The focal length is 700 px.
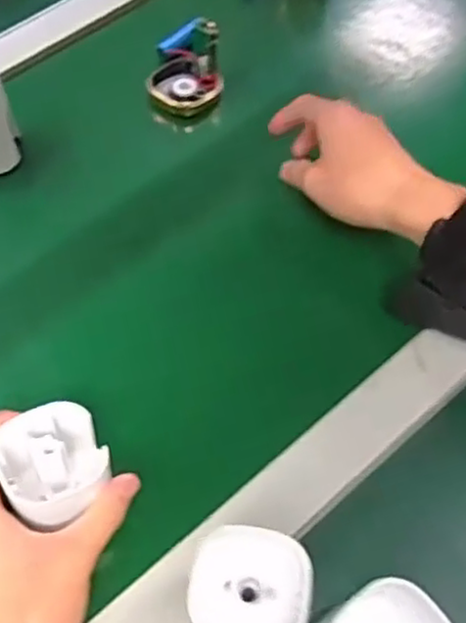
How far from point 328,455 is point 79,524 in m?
0.151

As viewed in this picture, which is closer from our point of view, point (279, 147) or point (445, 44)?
point (279, 147)

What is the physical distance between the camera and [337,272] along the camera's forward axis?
1.662 ft

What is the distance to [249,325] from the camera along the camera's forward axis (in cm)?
52.1

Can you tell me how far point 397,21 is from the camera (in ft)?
2.196

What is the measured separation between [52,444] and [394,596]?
18.2 centimetres

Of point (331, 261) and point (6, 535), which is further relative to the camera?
point (331, 261)

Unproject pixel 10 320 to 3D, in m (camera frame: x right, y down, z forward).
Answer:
(-0.162, 0.007, 0.505)

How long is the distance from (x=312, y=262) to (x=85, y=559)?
0.886 ft

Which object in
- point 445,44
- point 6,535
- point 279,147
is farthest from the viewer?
point 445,44

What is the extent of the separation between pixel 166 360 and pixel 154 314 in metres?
0.036

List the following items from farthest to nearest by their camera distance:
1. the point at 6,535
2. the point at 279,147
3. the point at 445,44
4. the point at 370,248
the point at 445,44 → the point at 279,147 → the point at 370,248 → the point at 6,535

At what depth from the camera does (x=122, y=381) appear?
1.678 ft

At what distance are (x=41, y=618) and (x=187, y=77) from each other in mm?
443

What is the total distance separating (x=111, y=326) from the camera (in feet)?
1.702

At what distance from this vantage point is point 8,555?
0.322 meters

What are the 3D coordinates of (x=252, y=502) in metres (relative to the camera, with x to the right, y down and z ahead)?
(0.011, 0.110, 0.398)

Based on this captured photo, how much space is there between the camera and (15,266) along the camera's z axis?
521 millimetres

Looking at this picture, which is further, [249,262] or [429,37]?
[429,37]

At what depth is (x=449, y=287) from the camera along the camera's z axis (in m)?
0.444

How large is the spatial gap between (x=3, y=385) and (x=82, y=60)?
13.00 inches

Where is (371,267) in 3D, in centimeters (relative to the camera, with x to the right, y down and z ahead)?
(9.6, -3.0, 49.4)

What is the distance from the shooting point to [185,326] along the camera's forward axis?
0.524 meters
